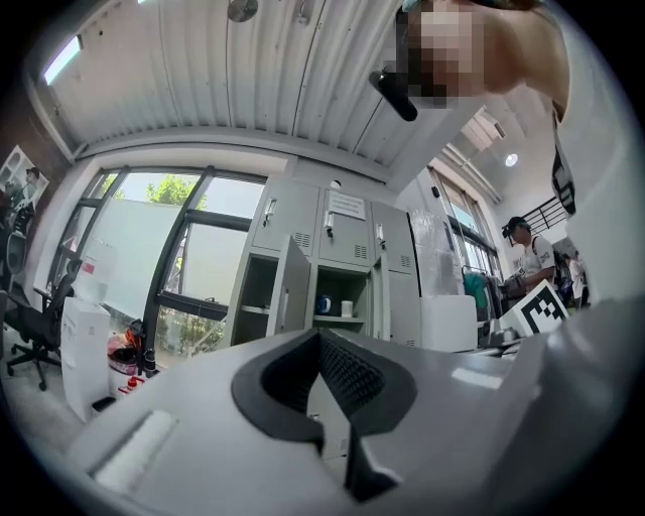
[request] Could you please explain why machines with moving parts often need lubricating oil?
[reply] Lubricating oil reduces friction between moving parts, which limits wear and heat.
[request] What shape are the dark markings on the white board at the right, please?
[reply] Blocky squares, like a checkered pattern.
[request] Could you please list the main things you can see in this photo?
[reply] I can see metal lockers, large windows, an office chair, some cups on a shelf, a patterned marker board and a few people.
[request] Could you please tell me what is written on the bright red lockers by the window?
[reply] The lockers are actually grey.
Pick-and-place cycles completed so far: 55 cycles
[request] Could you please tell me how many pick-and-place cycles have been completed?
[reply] So far, 55 cycles have been completed.
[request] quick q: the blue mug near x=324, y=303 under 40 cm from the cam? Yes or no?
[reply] no
